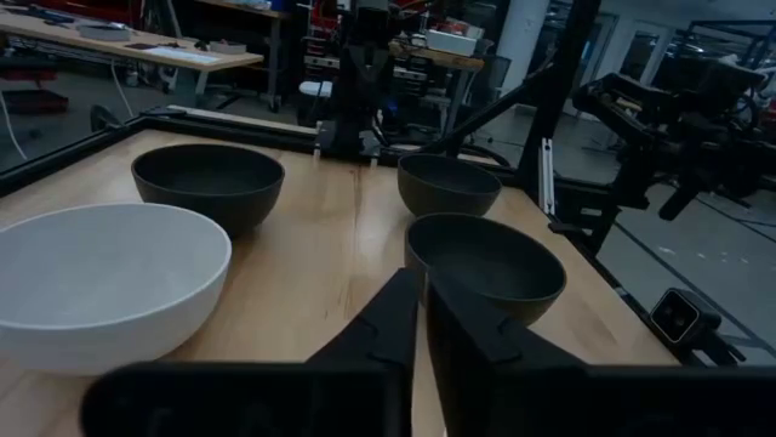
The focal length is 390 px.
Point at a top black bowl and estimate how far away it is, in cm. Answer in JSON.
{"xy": [440, 193], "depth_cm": 49.1}
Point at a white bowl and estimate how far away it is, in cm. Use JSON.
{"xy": [114, 267], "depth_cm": 30.7}
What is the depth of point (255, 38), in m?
3.88
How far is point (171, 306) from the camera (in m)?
0.23
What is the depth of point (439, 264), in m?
0.43
